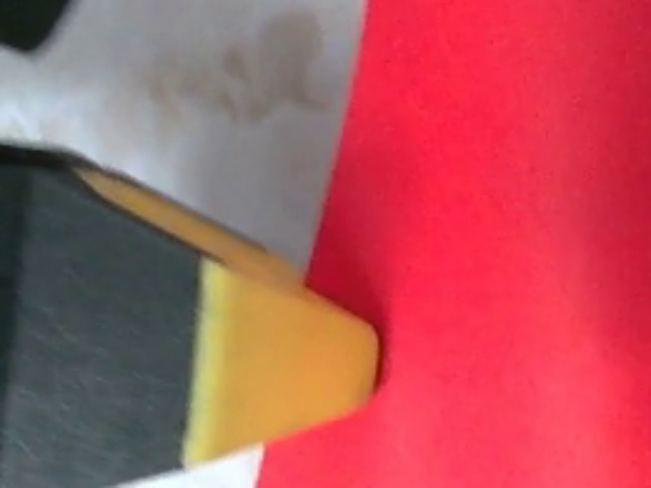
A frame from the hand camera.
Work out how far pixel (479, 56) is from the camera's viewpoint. 176 mm
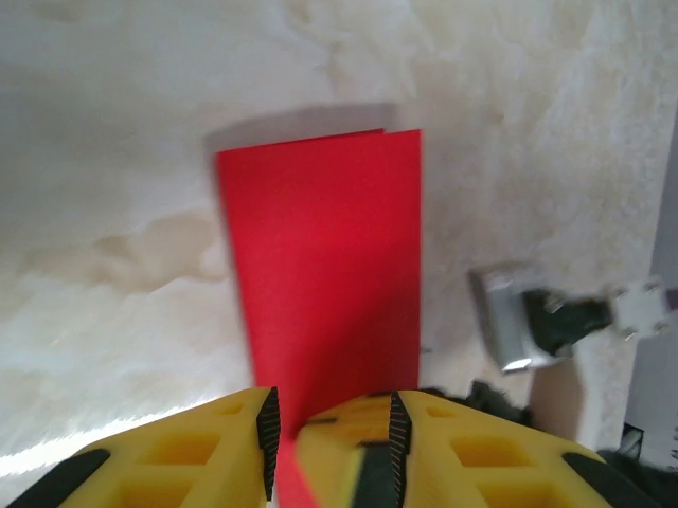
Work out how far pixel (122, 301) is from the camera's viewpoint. 141 mm
